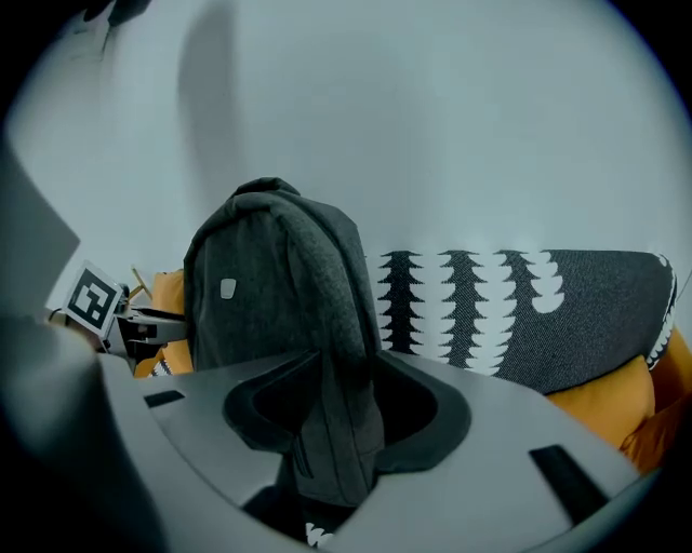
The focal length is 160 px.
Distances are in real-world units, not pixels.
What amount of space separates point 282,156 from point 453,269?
0.789 feet

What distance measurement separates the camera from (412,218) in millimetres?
170

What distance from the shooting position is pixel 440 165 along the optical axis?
0.131 metres

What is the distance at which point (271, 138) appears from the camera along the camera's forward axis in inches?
6.37

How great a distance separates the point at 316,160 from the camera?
0.543 ft

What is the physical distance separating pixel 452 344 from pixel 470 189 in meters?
0.165

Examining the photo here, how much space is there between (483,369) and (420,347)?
89 mm

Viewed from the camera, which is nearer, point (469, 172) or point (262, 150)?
point (469, 172)

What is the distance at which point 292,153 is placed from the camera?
0.550 ft

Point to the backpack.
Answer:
[270,291]

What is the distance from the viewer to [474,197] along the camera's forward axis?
0.134 meters

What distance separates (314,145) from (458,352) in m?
0.287

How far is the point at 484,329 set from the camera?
136 mm

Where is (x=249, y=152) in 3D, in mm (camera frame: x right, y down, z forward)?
(-137, -170, 179)

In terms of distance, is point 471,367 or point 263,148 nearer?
point 471,367

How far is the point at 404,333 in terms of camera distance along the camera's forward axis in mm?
175

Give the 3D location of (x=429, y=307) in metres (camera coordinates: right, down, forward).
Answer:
(0.088, 0.036, 0.159)

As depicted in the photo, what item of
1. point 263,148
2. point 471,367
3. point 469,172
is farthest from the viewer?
point 263,148
